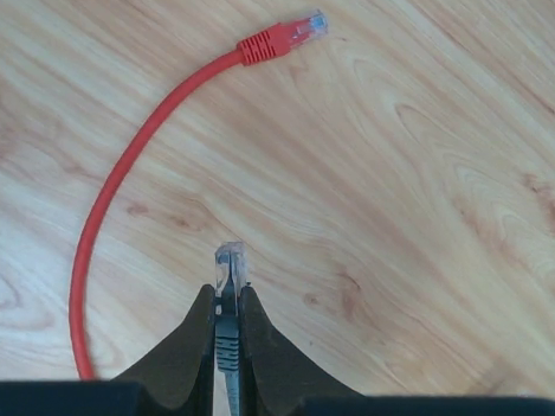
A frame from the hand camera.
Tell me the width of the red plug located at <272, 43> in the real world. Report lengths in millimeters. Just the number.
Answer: 13
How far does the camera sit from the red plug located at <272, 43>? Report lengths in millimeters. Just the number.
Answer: 214
